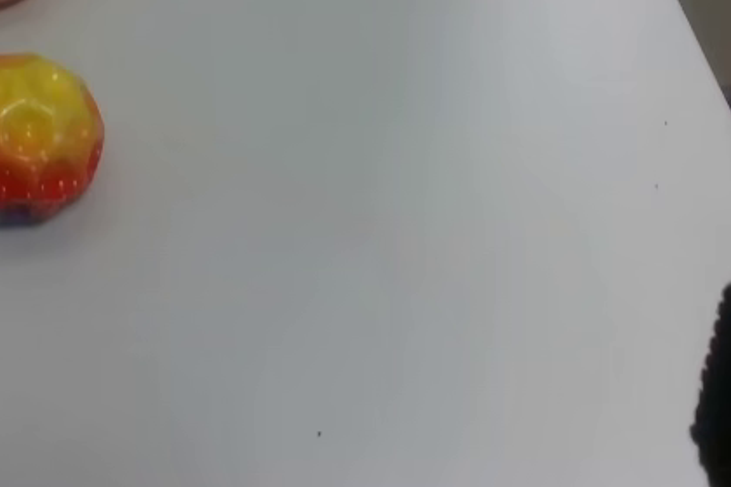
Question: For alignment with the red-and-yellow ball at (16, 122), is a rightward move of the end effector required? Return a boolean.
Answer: False

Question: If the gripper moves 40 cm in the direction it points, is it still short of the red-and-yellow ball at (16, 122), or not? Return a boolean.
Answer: False

